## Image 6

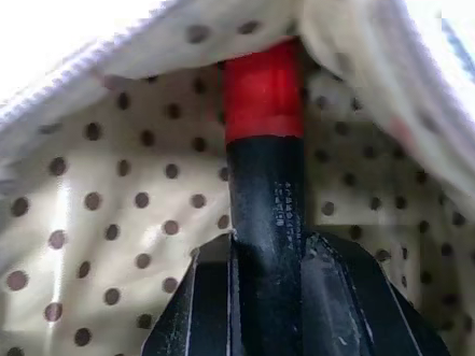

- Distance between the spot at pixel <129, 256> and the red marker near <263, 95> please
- ~4.7 cm
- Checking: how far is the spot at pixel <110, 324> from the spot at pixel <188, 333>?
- ~3.8 cm
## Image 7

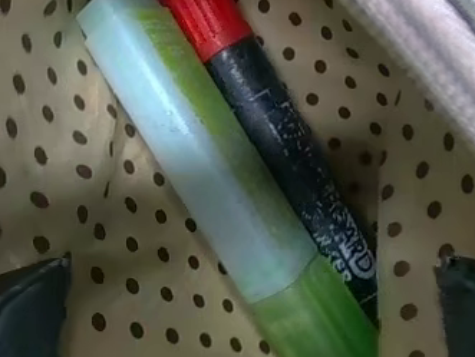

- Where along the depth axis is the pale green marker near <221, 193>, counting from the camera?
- ~16.1 cm
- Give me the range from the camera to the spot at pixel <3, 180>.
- ~10.3 cm
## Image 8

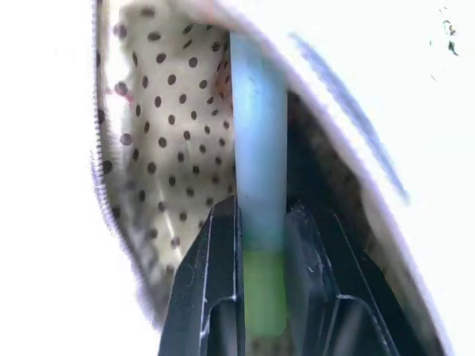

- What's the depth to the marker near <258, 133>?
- ~7.7 cm
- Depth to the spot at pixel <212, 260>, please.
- ~6.4 cm
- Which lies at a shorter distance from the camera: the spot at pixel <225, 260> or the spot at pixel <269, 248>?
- The spot at pixel <225, 260>
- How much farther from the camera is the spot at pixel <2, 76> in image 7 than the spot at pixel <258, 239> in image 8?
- 2.1 cm
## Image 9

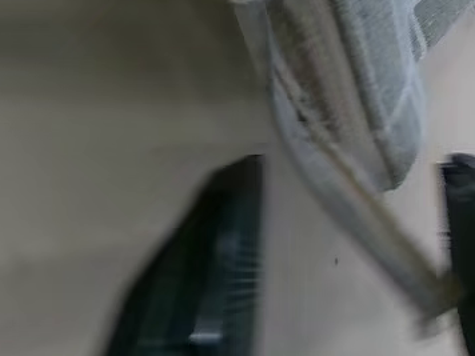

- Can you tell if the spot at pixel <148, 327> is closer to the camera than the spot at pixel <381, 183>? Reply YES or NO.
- YES
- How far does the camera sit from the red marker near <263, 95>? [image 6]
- ~9.1 cm
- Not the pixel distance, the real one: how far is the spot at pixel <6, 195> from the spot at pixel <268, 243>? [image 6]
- ~5.4 cm
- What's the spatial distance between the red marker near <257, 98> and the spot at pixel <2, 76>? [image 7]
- ~8.2 cm
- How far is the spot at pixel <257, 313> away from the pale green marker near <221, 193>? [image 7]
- ~3.5 cm
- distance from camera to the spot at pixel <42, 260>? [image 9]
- ~8.1 cm
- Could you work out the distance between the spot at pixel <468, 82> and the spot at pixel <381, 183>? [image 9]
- ~9.2 cm
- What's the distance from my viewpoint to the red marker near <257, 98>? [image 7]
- ~17.1 cm
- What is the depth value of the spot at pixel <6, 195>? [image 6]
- ~8.3 cm
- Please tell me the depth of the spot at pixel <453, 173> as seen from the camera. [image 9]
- ~8.1 cm
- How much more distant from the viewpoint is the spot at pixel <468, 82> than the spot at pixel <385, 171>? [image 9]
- ~7.2 cm
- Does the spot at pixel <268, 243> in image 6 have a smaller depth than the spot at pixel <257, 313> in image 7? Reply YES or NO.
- YES
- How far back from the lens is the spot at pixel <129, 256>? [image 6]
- ~9.7 cm
